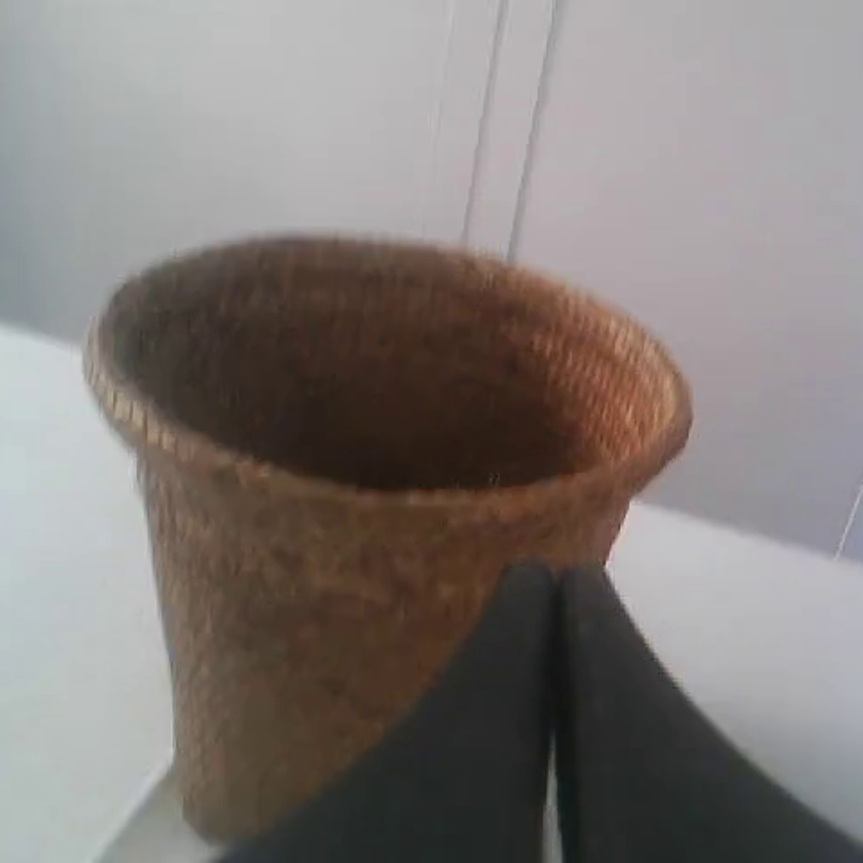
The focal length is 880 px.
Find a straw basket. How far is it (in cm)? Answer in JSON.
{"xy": [364, 423], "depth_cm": 53.6}
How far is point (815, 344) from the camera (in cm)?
102.6
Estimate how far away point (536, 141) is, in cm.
103.3
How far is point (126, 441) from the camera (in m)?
0.316
